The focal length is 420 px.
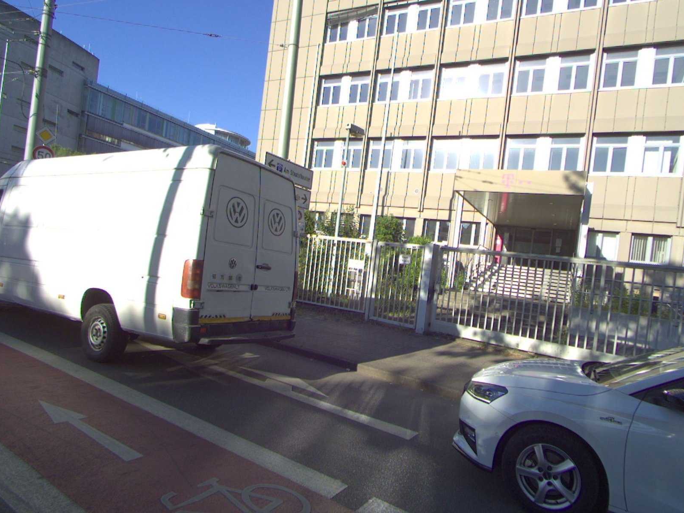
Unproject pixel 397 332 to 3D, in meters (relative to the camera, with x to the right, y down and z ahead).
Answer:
(1.27, 1.68, 9.55)

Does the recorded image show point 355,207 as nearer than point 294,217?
No

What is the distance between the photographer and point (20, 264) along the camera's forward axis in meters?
6.21

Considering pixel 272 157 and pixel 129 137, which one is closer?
pixel 272 157

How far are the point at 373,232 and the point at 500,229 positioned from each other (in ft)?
30.5

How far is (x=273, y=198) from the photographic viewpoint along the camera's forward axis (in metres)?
5.55

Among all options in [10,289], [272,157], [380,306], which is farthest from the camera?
[380,306]

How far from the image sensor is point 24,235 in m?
6.26

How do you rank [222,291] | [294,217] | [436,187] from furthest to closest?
1. [436,187]
2. [294,217]
3. [222,291]

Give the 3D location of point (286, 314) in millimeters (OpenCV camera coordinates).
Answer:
(-750, 762, 5755)

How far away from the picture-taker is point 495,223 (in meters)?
25.1

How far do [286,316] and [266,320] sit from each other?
15.1 inches

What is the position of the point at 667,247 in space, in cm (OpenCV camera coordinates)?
(1711, -46, 2141)

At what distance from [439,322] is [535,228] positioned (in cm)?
1615

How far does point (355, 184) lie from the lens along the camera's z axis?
30373mm

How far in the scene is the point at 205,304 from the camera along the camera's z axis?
15.2ft

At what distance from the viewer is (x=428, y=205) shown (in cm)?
2746

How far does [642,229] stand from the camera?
2175cm

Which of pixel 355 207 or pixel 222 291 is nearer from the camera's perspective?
pixel 222 291

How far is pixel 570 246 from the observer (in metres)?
23.5

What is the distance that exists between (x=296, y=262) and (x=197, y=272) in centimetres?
164

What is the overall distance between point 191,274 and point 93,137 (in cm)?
6929

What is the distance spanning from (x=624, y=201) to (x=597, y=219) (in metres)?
1.54
